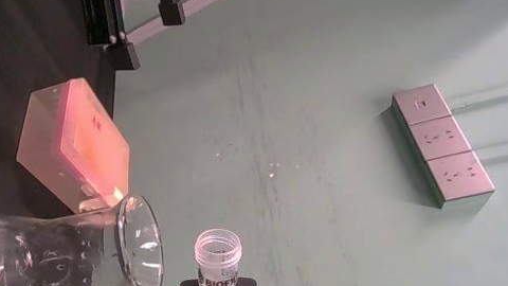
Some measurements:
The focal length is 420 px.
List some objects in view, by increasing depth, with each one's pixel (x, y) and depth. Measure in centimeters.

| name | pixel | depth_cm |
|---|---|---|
| pink plastic box | [69, 142] | 34.6 |
| power outlet strip | [454, 173] | 74.5 |

